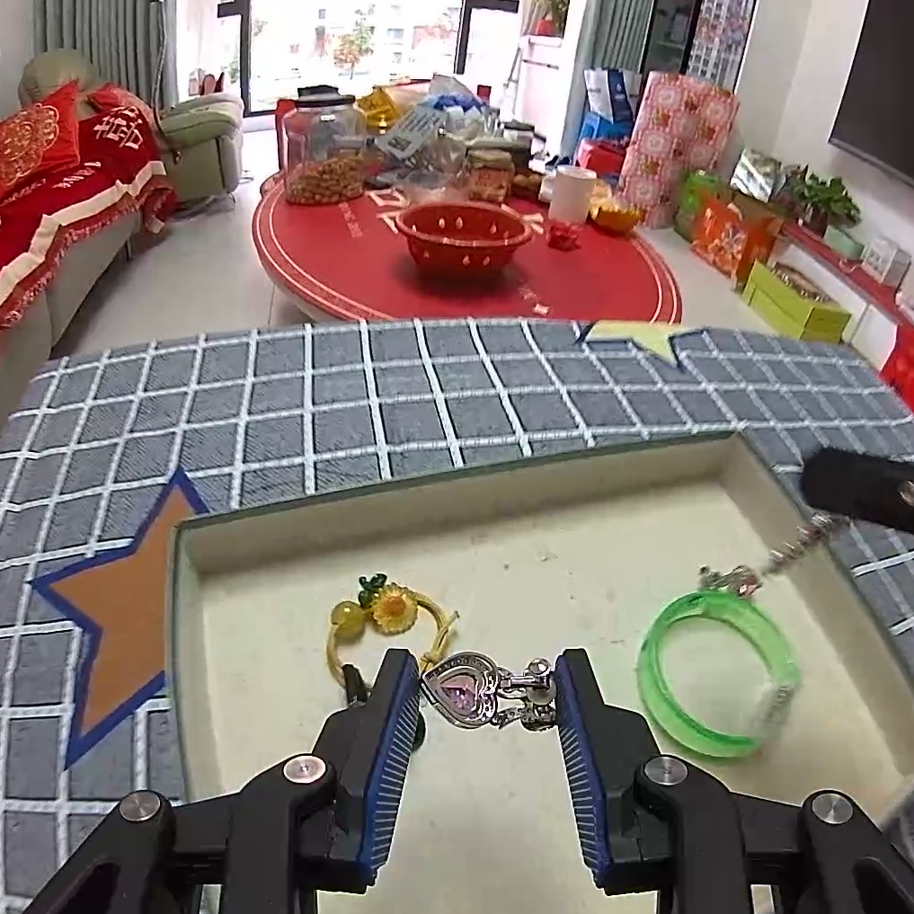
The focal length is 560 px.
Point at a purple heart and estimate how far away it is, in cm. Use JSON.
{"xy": [473, 691], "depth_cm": 13.2}
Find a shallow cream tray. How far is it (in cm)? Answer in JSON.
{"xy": [464, 482], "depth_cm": 24.2}
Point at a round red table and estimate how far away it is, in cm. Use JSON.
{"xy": [571, 283], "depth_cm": 71.6}
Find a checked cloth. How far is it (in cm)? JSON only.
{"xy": [302, 394], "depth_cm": 31.5}
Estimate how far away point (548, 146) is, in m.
3.01
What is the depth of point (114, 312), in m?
1.35
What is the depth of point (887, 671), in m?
0.21
